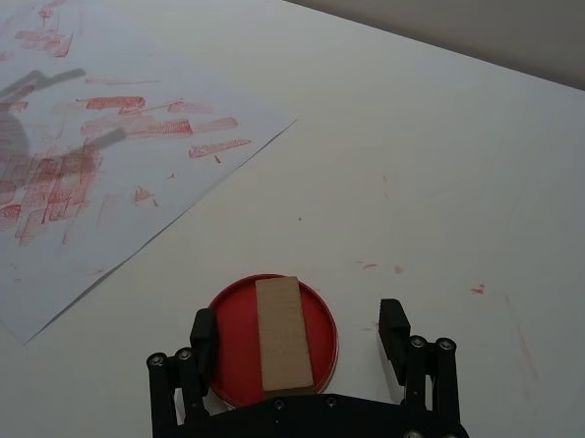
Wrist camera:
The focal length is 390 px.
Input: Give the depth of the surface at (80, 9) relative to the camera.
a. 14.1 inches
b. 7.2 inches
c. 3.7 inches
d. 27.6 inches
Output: a
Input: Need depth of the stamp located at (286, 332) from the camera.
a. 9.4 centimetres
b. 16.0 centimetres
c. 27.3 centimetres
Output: b
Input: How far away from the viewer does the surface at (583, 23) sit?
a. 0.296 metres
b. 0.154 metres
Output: a
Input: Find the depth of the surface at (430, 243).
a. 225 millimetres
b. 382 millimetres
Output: a
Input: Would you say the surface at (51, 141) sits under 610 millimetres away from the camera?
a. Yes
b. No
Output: a
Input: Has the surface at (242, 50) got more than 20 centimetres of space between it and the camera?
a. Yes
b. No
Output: a
